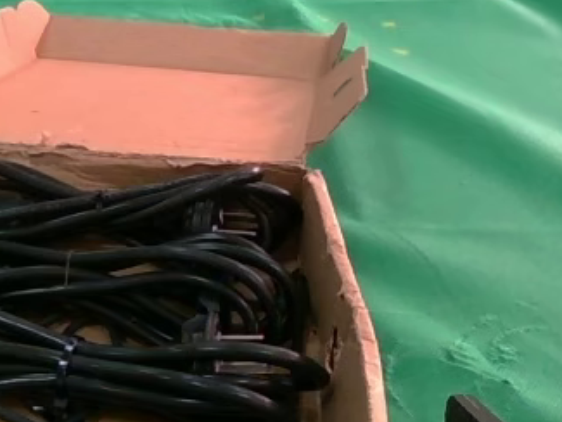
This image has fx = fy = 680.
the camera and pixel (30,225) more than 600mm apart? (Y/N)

N

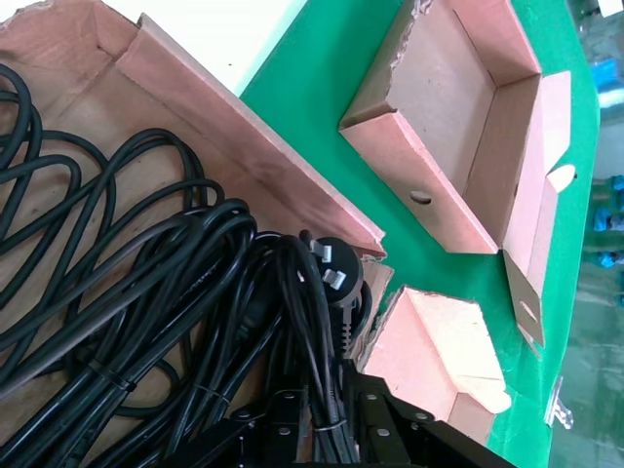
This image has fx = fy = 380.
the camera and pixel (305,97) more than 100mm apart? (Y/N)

Y

